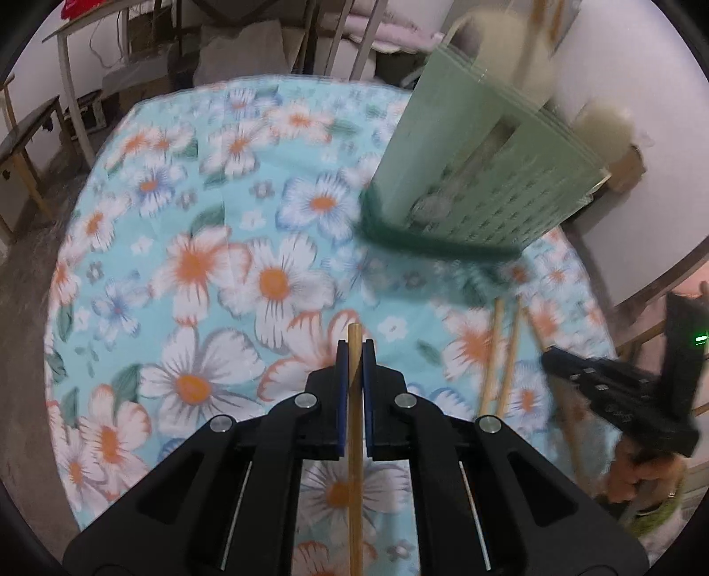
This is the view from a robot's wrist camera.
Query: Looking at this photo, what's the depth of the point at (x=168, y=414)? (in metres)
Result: 0.100m from the camera.
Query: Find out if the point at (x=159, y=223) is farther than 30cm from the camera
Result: no
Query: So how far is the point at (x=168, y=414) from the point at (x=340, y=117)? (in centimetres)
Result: About 28.8cm apart.
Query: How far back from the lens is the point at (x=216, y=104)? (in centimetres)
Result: Somewhere near 22.1cm.
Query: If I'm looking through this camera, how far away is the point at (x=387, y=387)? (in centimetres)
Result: I'd estimate 8.8cm.
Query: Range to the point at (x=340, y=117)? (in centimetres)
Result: 24.5cm from the camera.
